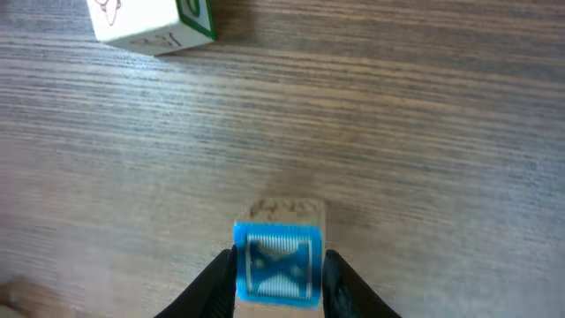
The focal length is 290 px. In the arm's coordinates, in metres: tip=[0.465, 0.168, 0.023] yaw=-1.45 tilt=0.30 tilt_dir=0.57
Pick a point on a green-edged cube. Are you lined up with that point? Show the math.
Green-edged cube: at (151, 22)
Spot straight below the gripper: (279, 263)
Error right in the image ≈ -0.042 m
Error up in the image ≈ 0.077 m
Image right, in the arm's axes = (cos(yaw), sin(yaw)) = (cos(-1.45), sin(-1.45)) = (0.121, -0.993)
Image up, in the arm's axes = (-sin(yaw), cos(yaw)) = (0.993, 0.121)
Move = error right · image right + error up · image up = -0.042 · (0.121, -0.993) + 0.077 · (0.993, 0.121) = (0.071, 0.051) m
New position = tip + move = (0.465, 0.168) + (0.071, 0.051) = (0.536, 0.219) m
Length of the move = √(0.071² + 0.051²) = 0.087 m
Lined up (within 0.02 m)? 0.087 ≥ 0.02, so no
